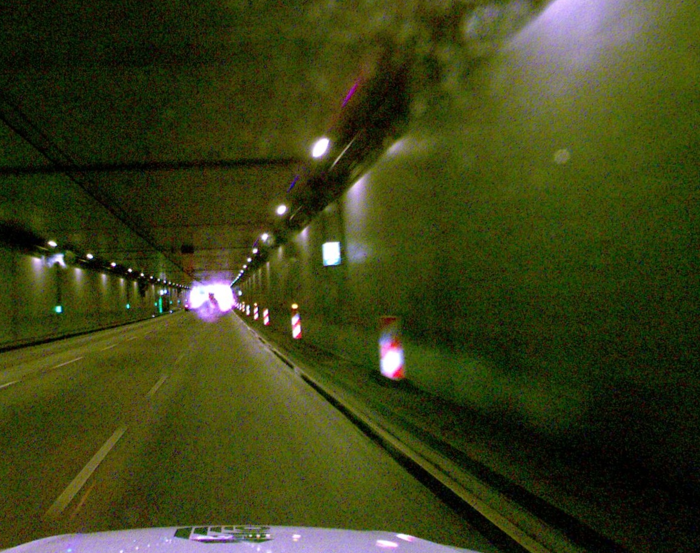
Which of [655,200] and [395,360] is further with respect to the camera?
[395,360]

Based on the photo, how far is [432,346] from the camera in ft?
30.9

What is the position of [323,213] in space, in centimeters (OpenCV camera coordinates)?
(-100, -187, 1818)

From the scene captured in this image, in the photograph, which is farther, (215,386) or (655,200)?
(215,386)

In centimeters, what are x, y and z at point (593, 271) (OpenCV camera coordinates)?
(197, -3, 564)

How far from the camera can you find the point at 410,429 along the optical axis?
7.26 meters

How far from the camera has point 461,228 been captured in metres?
8.29

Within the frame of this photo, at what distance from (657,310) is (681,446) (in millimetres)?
947

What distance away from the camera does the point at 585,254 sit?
5.72 metres

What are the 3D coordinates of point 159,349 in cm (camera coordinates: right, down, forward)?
(-701, 263, 2037)

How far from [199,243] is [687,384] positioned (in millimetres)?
31146

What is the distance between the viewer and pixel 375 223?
12297 mm

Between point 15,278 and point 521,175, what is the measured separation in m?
23.9

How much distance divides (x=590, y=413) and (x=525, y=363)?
1115 mm

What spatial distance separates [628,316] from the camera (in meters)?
5.22

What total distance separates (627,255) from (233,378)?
29.4 ft

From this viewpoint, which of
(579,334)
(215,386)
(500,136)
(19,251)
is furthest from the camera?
(19,251)

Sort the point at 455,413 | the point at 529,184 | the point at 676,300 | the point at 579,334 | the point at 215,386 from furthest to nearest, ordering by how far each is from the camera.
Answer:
the point at 215,386
the point at 455,413
the point at 529,184
the point at 579,334
the point at 676,300

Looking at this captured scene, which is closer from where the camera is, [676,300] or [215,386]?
[676,300]

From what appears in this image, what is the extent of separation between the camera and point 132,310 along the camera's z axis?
186 ft

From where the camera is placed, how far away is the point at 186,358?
17.0 m

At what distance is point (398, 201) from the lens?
1085cm

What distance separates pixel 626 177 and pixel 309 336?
17078 mm
